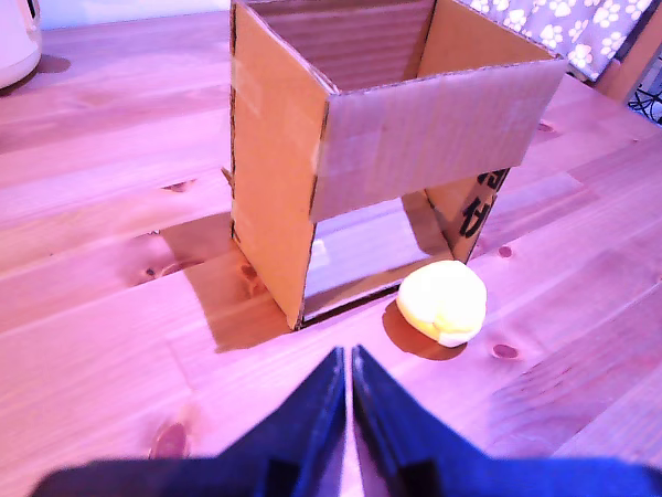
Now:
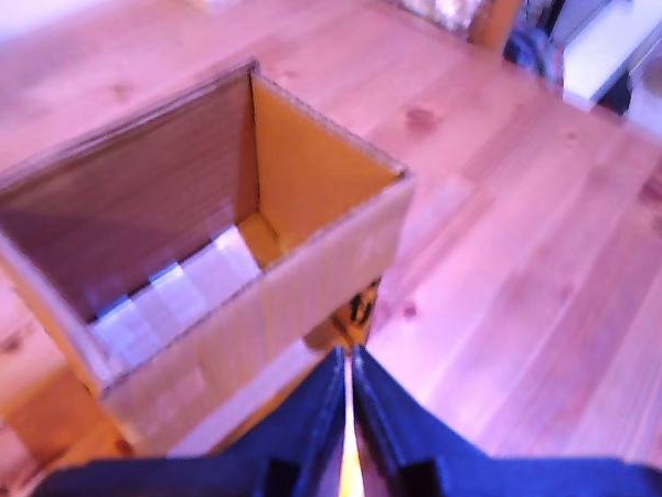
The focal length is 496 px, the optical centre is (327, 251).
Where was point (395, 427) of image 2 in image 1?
on the gripper
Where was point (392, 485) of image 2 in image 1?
on the gripper
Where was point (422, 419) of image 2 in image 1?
on the gripper
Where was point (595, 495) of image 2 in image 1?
on the gripper
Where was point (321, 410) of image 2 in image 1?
on the gripper
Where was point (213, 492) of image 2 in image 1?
on the gripper
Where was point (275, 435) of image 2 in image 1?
on the gripper
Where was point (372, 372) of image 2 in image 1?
on the gripper
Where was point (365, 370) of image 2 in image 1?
on the gripper
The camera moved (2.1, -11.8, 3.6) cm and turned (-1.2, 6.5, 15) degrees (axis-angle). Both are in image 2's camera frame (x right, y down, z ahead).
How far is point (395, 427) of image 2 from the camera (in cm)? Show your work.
Match in image 1: it moves with the camera, so can't triangulate
Estimated depth ~ 9.0 cm
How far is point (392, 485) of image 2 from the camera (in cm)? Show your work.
Match in image 1: it moves with the camera, so can't triangulate
Estimated depth ~ 8.4 cm
